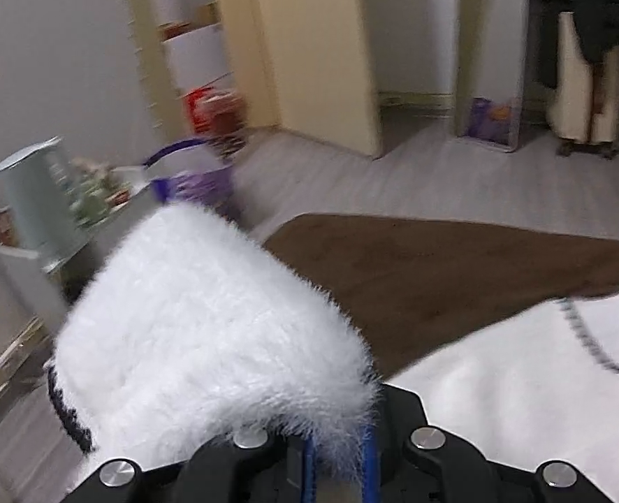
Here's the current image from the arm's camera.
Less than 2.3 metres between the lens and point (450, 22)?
yes
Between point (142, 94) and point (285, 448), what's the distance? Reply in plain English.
~1.55 metres
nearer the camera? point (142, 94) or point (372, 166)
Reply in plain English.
I'd say point (142, 94).
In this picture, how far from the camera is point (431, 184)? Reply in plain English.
Roughly 1.54 metres from the viewpoint.
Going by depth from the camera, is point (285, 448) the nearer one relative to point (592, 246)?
yes
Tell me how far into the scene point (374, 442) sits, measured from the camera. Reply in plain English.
Estimated at 0.08 metres.
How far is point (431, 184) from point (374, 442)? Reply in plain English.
Best guess: 1.55 metres.
